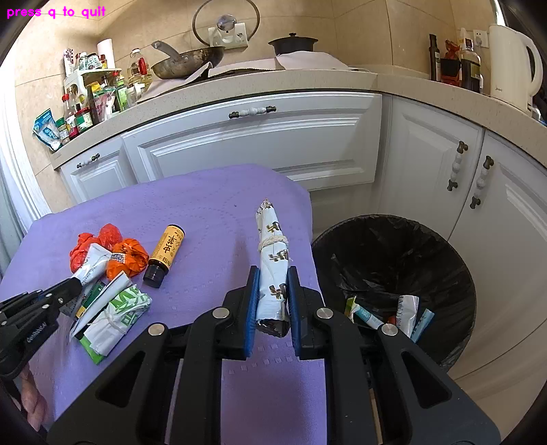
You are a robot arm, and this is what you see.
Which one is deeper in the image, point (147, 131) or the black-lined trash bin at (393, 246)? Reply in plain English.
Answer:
For the black-lined trash bin at (393, 246) versus point (147, 131), the deeper object is point (147, 131).
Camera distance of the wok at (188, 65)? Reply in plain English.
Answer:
In this image, the depth of the wok at (188, 65) is roughly 21.6 in.
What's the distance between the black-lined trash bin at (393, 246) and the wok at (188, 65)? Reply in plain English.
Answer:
Going straight from the black-lined trash bin at (393, 246) to the wok at (188, 65) covers 32.2 in.
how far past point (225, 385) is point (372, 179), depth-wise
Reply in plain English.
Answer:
From the camera, point (372, 179) is more distant than point (225, 385) by 22.2 in.
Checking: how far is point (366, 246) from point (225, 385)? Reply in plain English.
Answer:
Measured point to point, point (366, 246) and point (225, 385) are 12.7 in apart.
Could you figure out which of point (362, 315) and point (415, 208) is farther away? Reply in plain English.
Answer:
Of the two, point (362, 315) and point (415, 208), the farther is point (415, 208).
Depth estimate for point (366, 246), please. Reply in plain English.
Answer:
From the lens, point (366, 246) is about 13.8 in away.
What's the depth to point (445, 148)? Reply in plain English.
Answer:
The camera sees point (445, 148) at a depth of 13.4 in.
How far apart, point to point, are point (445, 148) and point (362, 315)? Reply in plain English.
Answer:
Going straight from point (445, 148) to point (362, 315) covers 16.1 in.
